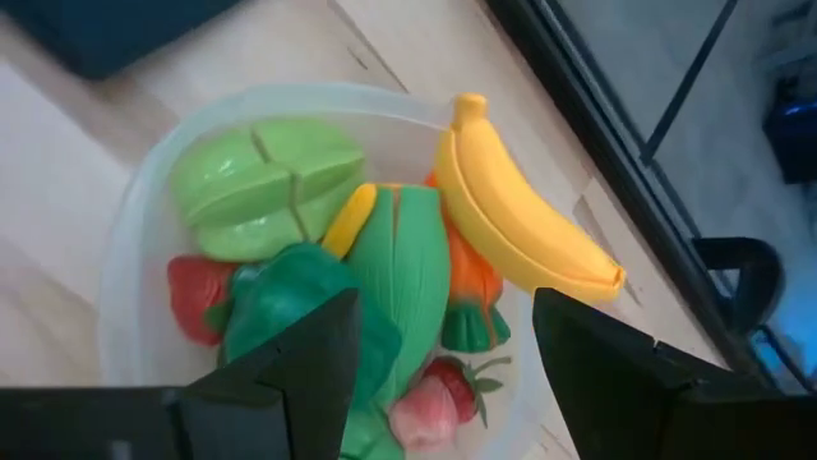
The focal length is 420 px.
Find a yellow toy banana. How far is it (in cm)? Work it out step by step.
Pixel: (538, 248)
Opposite edges: (474, 247), (537, 195)
Span in the image = √((537 - 474)² + (247 - 195)²) = 82 px
Physical span ≈ 3.3 cm
Distance = focal length × physical span / span in the image = 420 × 3.3 / 82 = 16.9 cm
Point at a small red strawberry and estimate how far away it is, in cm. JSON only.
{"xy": [199, 275], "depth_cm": 14.3}
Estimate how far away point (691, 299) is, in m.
0.353
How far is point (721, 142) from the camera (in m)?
2.244
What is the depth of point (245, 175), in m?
0.139
